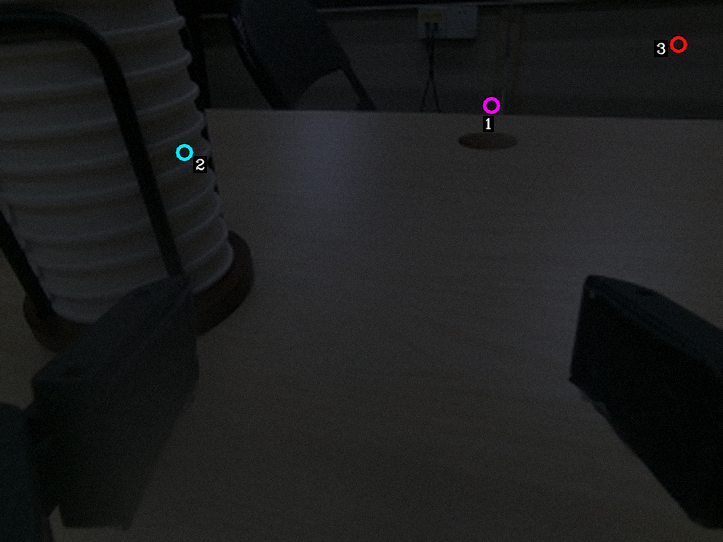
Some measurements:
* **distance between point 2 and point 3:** 1.56 m
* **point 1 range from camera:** 1.53 m
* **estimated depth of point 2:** 0.19 m
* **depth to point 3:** 1.33 m
